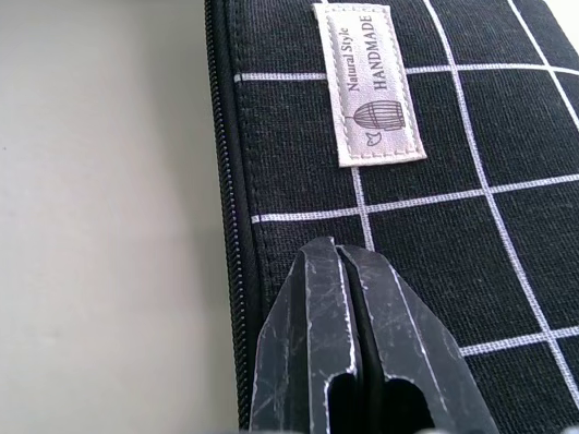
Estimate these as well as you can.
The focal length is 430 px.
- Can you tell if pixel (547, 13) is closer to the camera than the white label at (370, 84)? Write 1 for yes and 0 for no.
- 0
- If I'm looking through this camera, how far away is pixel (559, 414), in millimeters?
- about 93 mm
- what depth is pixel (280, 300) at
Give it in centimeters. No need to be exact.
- about 7 cm
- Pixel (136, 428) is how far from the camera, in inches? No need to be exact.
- about 4 in
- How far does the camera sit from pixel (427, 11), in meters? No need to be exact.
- about 0.15 m
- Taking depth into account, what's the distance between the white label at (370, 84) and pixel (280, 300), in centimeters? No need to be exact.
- about 8 cm
